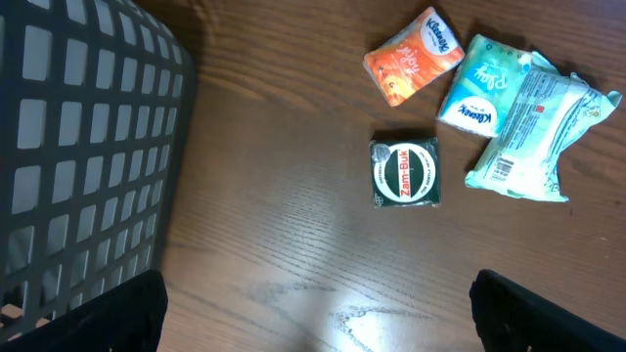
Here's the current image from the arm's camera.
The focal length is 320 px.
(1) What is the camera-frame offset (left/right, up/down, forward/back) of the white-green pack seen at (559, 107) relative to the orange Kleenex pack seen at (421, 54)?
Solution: 107 mm to the right, 48 mm down, 16 mm back
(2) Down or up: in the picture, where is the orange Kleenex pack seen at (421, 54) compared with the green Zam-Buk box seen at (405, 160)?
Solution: up
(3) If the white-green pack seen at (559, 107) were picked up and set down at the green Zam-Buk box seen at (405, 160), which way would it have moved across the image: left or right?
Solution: left
